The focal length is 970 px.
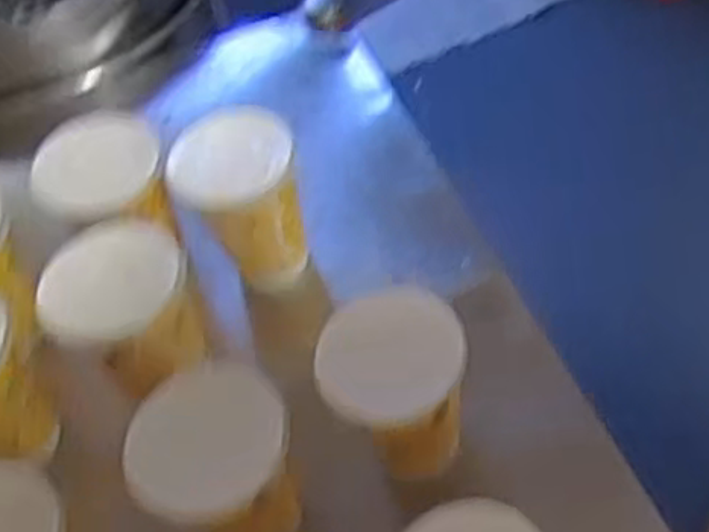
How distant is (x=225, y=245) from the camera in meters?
0.66

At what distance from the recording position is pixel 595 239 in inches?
94.01

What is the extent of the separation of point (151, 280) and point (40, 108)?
30.4 cm

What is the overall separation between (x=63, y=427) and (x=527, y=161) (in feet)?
5.50

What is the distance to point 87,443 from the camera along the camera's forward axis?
2.200ft

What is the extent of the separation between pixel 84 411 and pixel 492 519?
31.0 cm

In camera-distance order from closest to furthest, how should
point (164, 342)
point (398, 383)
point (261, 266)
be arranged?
point (398, 383)
point (164, 342)
point (261, 266)

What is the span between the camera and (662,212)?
235.4 centimetres

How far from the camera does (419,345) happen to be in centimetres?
52.0

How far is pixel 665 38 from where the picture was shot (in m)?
1.97

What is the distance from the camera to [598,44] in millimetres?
1950

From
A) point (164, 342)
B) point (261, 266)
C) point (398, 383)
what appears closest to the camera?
point (398, 383)

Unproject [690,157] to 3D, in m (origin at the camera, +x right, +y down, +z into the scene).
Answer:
(0.818, -0.265, 2.249)

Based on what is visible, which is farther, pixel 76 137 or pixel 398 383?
pixel 76 137

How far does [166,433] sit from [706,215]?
2117mm

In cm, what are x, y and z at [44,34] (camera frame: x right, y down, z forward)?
(-24.6, -19.2, 85.7)

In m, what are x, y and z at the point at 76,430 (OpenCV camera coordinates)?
(-0.169, 0.103, 0.666)

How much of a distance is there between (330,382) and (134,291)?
0.438 feet

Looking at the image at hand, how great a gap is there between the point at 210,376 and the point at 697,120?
1.92m

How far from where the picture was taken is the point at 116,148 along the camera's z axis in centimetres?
65.6

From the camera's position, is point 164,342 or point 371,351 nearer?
point 371,351

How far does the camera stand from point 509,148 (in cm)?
215.7

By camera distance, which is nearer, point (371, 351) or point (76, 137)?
point (371, 351)
